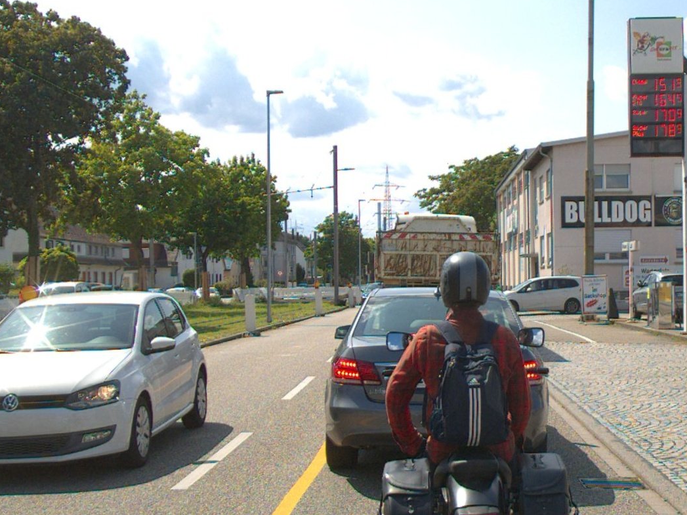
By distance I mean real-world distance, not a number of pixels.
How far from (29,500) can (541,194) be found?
49.2m

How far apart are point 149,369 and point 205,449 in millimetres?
981

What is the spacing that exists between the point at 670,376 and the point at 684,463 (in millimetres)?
7458

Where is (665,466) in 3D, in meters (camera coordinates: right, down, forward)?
(2.64, 1.64, 8.48)

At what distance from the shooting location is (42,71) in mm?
40134

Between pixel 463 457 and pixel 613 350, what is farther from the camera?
pixel 613 350

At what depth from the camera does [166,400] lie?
9.99 meters

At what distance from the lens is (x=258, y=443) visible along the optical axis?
1023 cm

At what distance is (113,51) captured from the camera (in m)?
44.3

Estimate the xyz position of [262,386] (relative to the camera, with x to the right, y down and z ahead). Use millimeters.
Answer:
(-1185, 1812, 15816)

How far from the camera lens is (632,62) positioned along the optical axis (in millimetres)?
24921

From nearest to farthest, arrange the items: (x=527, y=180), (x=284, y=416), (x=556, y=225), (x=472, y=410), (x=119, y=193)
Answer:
(x=472, y=410) < (x=284, y=416) < (x=556, y=225) < (x=119, y=193) < (x=527, y=180)

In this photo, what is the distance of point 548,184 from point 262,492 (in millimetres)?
45789

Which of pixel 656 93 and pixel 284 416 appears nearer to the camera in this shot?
pixel 284 416

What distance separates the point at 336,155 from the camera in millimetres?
70461

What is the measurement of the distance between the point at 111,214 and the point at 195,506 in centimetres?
4933

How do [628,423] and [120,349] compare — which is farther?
[628,423]

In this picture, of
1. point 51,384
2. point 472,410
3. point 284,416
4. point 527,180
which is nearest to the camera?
point 472,410

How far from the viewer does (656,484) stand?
799 centimetres

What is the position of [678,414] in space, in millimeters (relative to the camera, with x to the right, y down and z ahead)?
(3734, 1683, 11518)

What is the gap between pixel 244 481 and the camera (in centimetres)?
838

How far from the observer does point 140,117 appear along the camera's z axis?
5991 centimetres

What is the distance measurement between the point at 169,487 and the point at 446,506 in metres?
4.11
